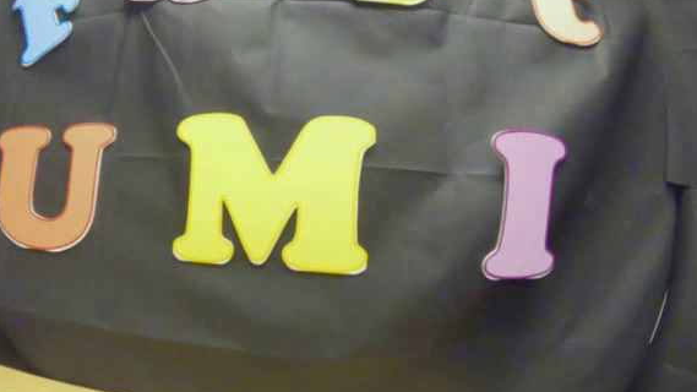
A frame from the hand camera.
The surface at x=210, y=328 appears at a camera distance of 65cm.
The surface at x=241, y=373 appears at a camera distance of 66cm.
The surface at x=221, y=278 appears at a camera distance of 66cm.
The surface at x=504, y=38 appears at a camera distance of 71cm.
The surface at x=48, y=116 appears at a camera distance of 63cm.
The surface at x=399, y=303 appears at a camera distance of 68cm.
